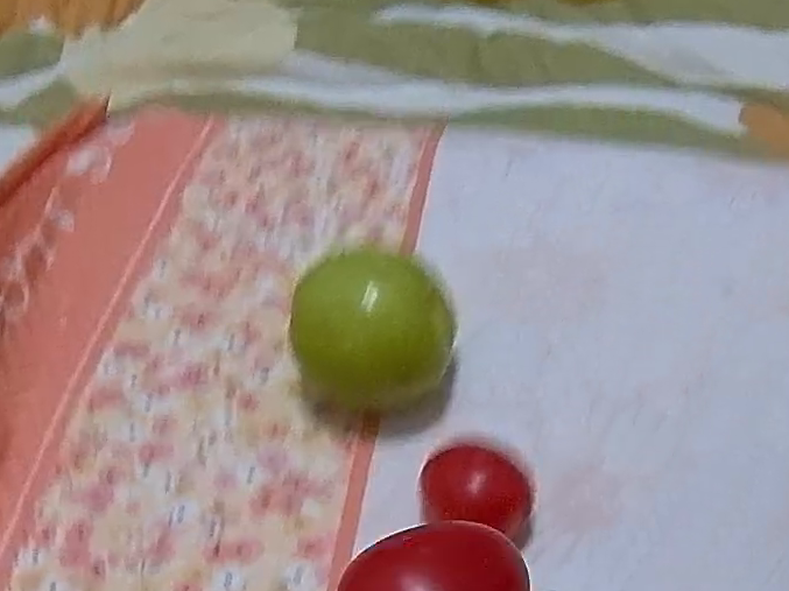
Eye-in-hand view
Q: The green apple at [368, 322] width?
A: 5.2 cm
